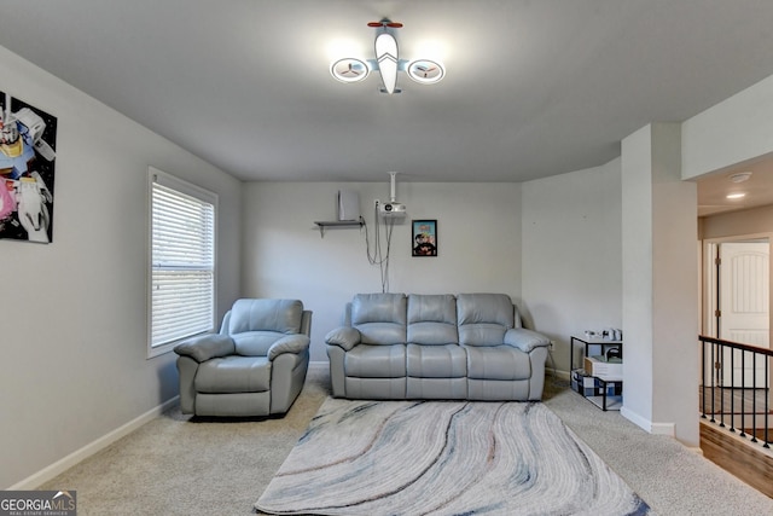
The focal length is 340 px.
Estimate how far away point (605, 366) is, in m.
3.24
